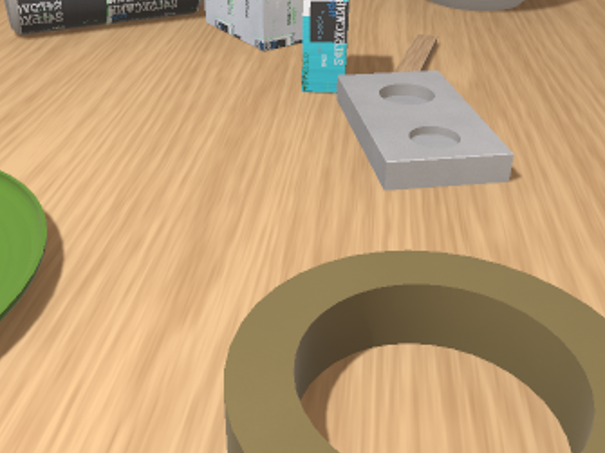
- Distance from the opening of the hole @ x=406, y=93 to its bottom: 0.7 cm
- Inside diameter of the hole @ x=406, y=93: 2.9 cm
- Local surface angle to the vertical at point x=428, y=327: 0 degrees
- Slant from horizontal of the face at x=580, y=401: 90 degrees
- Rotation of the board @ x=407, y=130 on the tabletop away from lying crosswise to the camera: 81 degrees
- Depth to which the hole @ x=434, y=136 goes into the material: 0.4 cm
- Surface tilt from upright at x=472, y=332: 0 degrees
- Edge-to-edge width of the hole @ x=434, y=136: 2.3 cm
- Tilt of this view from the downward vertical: 57 degrees
